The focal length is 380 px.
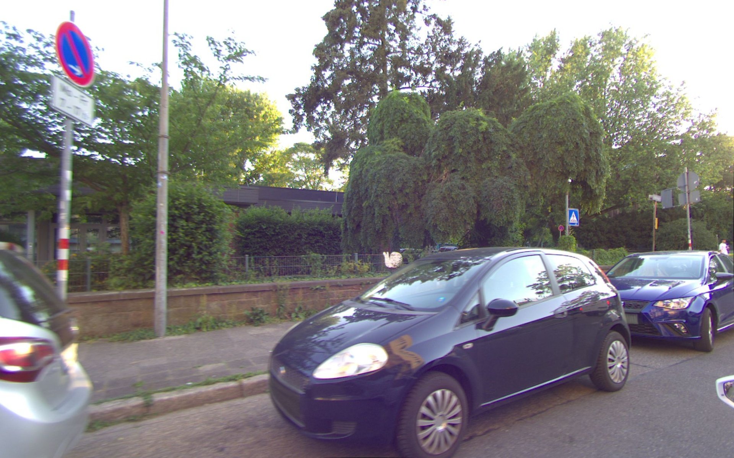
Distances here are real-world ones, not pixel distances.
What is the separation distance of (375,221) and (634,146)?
88.4 ft

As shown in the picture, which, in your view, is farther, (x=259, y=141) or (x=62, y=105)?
(x=259, y=141)

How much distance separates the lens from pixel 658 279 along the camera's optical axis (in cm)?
586

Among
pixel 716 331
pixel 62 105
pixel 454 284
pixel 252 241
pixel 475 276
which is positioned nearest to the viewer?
pixel 475 276

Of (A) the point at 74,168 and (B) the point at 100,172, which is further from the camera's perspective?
(B) the point at 100,172

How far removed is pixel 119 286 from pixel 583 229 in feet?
107

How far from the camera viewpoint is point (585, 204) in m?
11.5

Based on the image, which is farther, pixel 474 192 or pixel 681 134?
pixel 681 134

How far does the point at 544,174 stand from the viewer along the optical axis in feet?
34.5

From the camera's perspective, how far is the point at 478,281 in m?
3.10

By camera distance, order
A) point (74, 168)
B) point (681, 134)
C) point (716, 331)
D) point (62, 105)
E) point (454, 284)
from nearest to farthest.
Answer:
1. point (62, 105)
2. point (454, 284)
3. point (716, 331)
4. point (74, 168)
5. point (681, 134)

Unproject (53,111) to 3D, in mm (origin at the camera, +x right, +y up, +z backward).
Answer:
(-2974, 1092, -3538)

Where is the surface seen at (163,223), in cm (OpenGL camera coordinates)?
(-369, 14, -672)

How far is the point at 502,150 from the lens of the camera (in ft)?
34.8

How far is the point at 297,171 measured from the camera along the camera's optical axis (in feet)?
134

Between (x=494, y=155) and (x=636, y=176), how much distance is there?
81.7ft

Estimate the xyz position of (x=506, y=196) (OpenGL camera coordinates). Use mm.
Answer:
(3633, 902, -9993)

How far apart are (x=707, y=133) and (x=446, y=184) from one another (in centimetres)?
3081

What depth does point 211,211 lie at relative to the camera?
710cm

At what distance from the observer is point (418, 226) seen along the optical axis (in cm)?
1099

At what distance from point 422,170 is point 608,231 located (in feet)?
86.1

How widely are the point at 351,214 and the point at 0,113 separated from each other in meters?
8.50

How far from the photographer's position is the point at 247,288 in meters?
6.75
